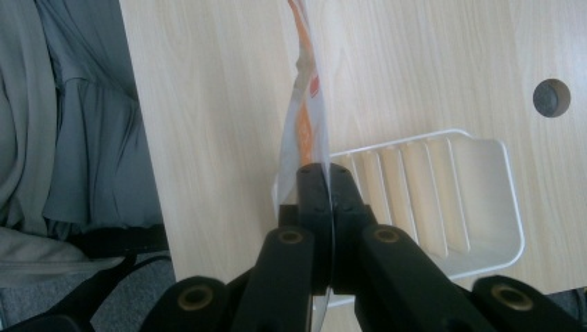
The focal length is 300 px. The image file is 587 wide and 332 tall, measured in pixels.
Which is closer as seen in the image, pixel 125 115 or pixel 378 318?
pixel 378 318

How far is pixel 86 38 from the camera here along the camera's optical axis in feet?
1.375

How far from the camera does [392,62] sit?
379 millimetres

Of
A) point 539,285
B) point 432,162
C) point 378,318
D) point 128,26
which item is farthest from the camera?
point 539,285

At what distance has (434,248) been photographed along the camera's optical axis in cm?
33.9

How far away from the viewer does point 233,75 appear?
0.374 m

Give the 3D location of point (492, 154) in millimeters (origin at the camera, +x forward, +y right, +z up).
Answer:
(303, 202, 12)

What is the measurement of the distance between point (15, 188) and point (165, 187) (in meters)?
0.189

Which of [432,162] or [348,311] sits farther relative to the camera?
[348,311]

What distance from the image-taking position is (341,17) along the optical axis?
1.234 ft

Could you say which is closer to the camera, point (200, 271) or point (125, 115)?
point (200, 271)

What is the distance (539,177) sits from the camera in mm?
390

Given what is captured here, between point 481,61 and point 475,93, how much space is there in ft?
0.136

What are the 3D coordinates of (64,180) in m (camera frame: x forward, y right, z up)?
(0.394, -0.302, -0.019)

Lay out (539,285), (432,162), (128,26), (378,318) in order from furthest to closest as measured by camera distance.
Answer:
(539,285) → (128,26) → (432,162) → (378,318)

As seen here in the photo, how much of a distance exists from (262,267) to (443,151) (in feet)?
1.068

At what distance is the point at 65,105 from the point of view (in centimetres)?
38.7

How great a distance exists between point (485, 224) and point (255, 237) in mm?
266

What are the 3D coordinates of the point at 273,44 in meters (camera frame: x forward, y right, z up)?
(0.374, -0.024, 0.151)

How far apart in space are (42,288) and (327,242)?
1250 millimetres

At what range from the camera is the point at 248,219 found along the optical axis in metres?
0.376

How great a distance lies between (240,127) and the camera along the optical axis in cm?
37.5

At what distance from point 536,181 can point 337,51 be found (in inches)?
12.19
